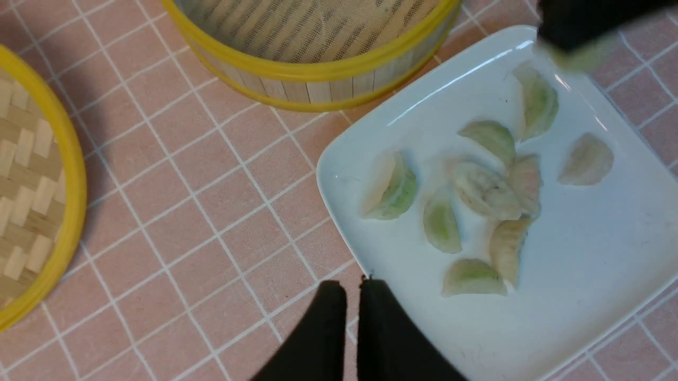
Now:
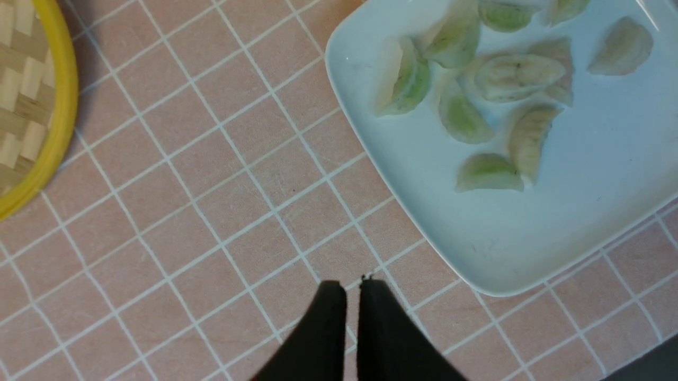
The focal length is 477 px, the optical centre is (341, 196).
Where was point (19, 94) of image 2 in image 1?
[30, 210]
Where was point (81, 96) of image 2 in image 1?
[88, 210]
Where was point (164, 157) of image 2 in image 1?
[163, 267]
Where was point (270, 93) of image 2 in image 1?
[265, 204]
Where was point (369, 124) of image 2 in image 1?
[358, 233]
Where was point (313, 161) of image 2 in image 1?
[305, 268]
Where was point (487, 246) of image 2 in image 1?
[476, 351]
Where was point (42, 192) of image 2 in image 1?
[43, 303]
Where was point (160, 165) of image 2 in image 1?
[158, 275]
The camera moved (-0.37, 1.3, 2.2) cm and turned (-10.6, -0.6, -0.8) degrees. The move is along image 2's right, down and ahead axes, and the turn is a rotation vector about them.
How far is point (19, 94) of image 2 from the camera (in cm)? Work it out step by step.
Same point in image 1: (30, 210)
Lens distortion: small
Corrected for the turn = (30, 210) rotated by (10.6, 0.6, 0.8) degrees = (34, 117)
Shift in y = 117 - 94 = 23 px
Pixels from centre = 117 - 196 = -79 px
Depth = (focal length * move down - pixels from centre * move ahead) / shift = (477 * 1.3 - (-79) * 2.2) / 23 = (620.1 - (-173.8)) / 23 = 793.9 / 23 = 34.5 cm
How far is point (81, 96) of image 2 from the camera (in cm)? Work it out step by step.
Same point in image 1: (88, 210)
Lens distortion: small
Corrected for the turn = (88, 210) rotated by (10.6, 0.6, 0.8) degrees = (92, 118)
Shift in y = 118 - 96 = 22 px
Pixels from centre = 118 - 196 = -78 px
Depth = (focal length * move down - pixels from centre * move ahead) / shift = (477 * 1.3 - (-78) * 2.2) / 22 = (620.1 - (-171.6)) / 22 = 791.7 / 22 = 36.0 cm
